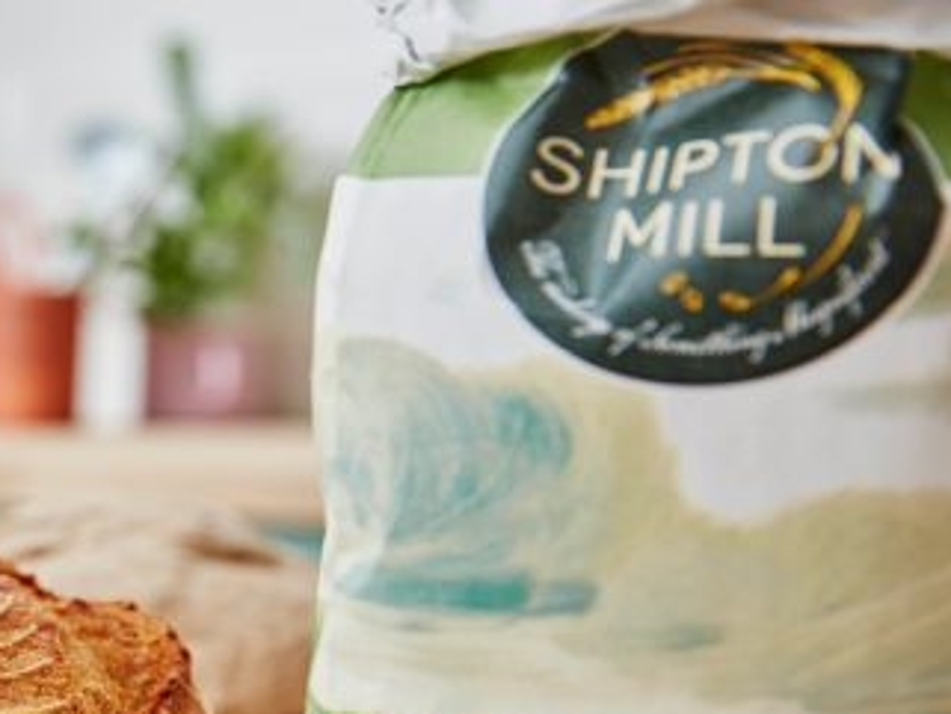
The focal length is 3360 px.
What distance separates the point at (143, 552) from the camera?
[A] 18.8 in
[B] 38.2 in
B
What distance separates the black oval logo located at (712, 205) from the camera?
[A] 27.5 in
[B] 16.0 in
A
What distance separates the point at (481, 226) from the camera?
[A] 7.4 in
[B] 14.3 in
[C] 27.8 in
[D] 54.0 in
C
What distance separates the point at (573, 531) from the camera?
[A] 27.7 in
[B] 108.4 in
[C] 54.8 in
A
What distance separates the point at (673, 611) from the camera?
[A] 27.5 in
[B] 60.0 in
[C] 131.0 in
A
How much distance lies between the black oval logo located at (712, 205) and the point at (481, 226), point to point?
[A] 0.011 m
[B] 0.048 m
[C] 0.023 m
B
